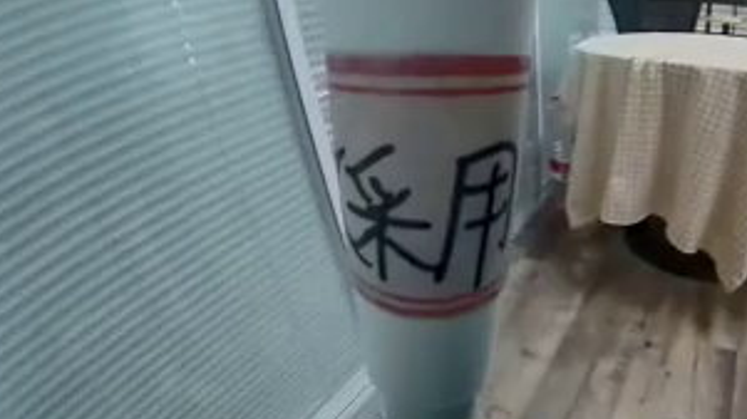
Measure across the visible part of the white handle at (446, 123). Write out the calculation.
True span: about 2.8 cm
Endpoints: (331, 123), (527, 123)
Apparent span = 527 - 331 = 196 px
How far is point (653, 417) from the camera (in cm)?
80.6
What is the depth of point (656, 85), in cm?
78.5
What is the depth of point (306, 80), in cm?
63.3
